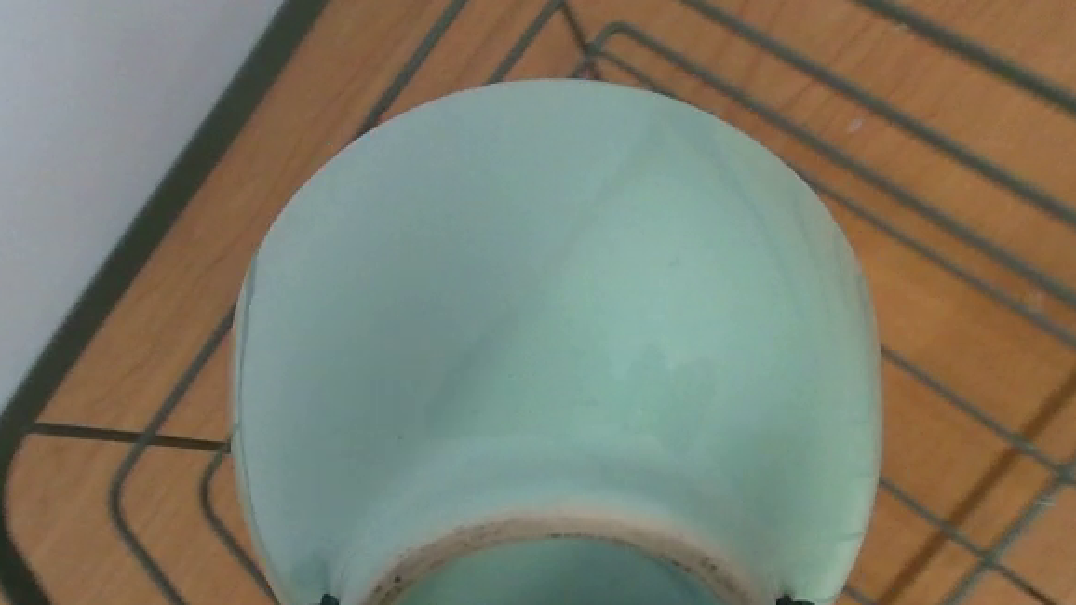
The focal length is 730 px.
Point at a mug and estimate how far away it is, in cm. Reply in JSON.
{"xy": [559, 352], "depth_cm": 8.7}
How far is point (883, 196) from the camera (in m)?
0.231
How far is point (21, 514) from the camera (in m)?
0.345
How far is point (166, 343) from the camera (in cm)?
32.7
